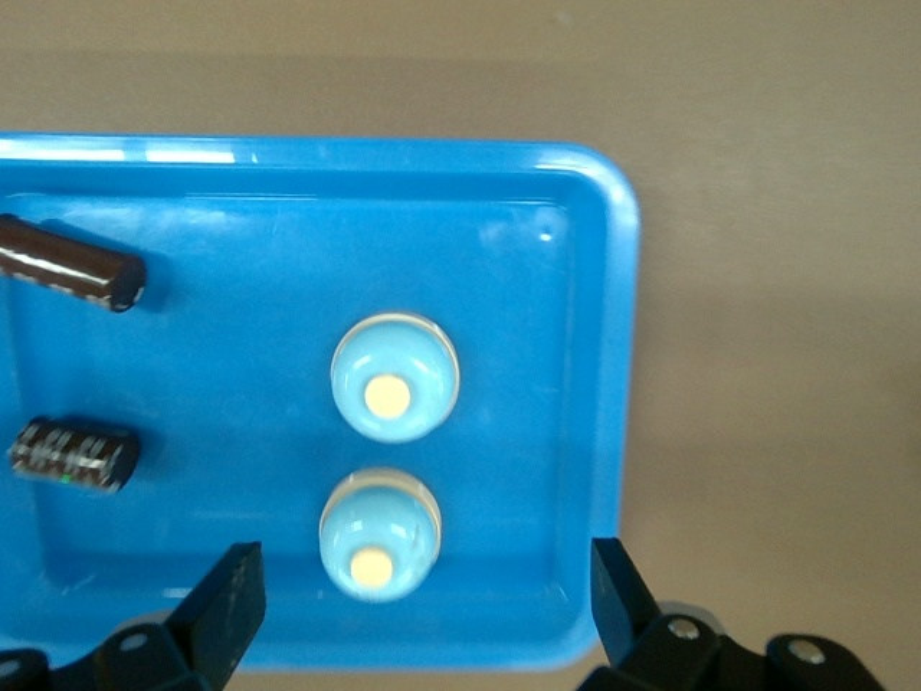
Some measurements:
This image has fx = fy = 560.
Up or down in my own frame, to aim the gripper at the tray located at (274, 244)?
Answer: up
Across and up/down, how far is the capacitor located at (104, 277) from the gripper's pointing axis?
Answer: 5.8 inches left and 3.2 inches up
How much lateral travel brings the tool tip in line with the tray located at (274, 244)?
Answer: 3.2 inches left
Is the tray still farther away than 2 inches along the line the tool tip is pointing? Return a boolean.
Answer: true
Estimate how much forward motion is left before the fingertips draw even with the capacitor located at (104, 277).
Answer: roughly 3.7 inches
